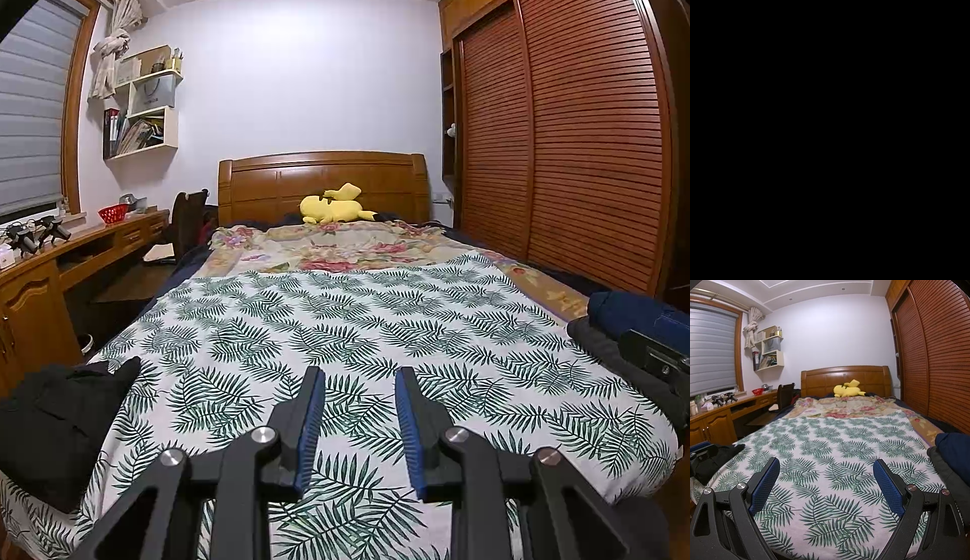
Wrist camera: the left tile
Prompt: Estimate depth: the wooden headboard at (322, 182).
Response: 2.02 metres

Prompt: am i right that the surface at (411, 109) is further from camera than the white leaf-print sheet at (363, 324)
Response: Yes

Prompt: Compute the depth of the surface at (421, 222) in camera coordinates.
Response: 2.15 metres

